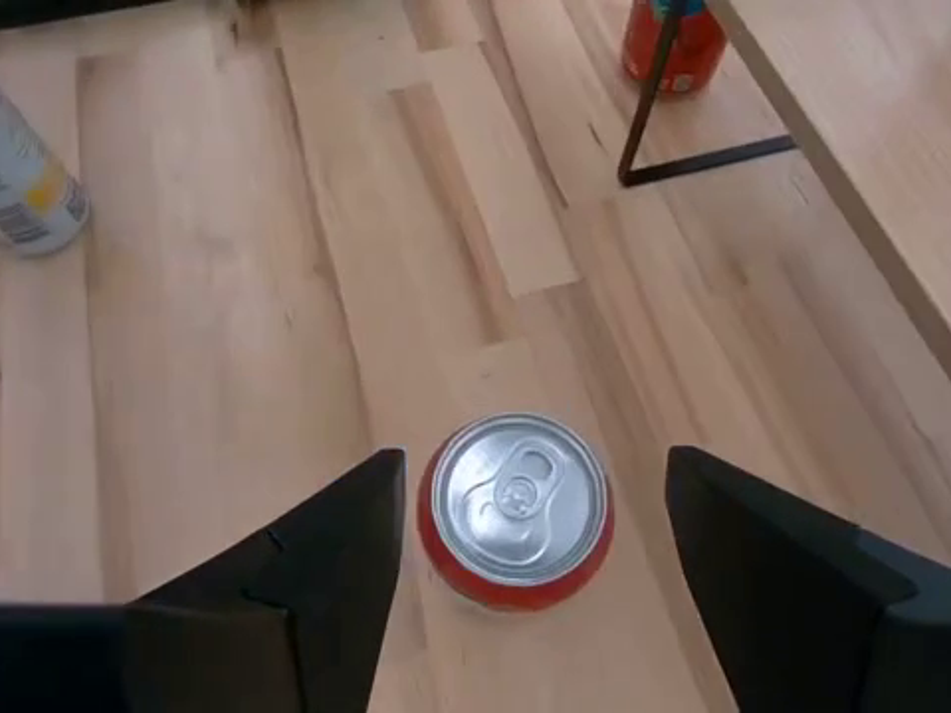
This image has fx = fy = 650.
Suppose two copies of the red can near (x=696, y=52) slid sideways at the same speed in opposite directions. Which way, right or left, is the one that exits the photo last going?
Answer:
left
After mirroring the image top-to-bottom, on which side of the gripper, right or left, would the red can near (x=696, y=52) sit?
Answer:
right
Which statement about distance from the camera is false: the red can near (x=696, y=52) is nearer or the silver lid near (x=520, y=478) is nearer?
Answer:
the red can is nearer
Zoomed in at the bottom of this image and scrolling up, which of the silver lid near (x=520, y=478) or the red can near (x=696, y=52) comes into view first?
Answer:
the silver lid
